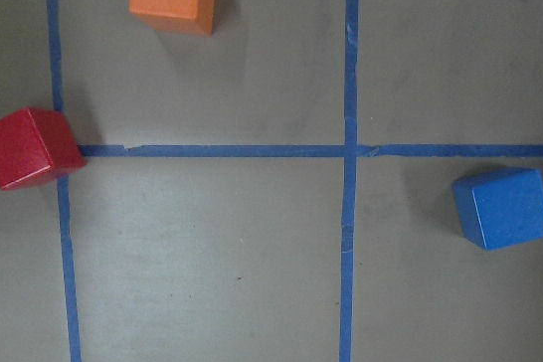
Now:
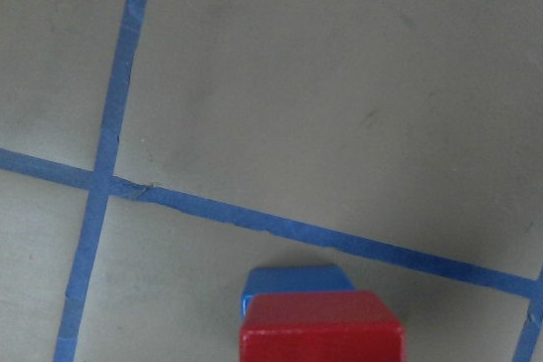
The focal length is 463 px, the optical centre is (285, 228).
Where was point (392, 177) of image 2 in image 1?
[533, 101]
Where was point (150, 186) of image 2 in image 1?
[381, 145]
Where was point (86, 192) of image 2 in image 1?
[342, 159]
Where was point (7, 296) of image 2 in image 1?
[306, 234]
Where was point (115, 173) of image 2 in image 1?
[358, 142]
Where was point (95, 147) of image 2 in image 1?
[343, 130]
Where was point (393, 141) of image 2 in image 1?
[529, 78]
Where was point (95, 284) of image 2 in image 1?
[358, 214]
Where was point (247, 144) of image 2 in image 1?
[436, 104]
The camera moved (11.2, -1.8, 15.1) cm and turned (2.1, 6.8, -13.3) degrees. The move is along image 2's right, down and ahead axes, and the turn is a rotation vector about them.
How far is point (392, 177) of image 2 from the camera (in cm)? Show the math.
Same point in image 1: (533, 101)
Lens distortion: small
Corrected for the turn = (533, 101) rotated by (-2.1, -6.8, 13.3) degrees = (484, 176)
Disparity in x = 484 - 392 = 92 px
Pixels from centre = 484 - 285 = 199 px
Depth = (focal length * move right - pixels from centre * move ahead) / disparity = (463 * 11.2 - 199 * 15.1) / 92 = (5185.6 - 3004.9) / 92 = 2180.7 / 92 = 23.7 cm
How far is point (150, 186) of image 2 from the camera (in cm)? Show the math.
Same point in image 1: (381, 145)
Lens distortion: small
Corrected for the turn = (381, 145) rotated by (-2.1, -6.8, 13.3) degrees = (339, 181)
Disparity in x = 339 - 150 = 189 px
Pixels from centre = 339 - 285 = 54 px
Depth = (focal length * move right - pixels from centre * move ahead) / disparity = (463 * 11.2 - 54 * 15.1) / 189 = (5185.6 - 815.4) / 189 = 4370.2 / 189 = 23.1 cm
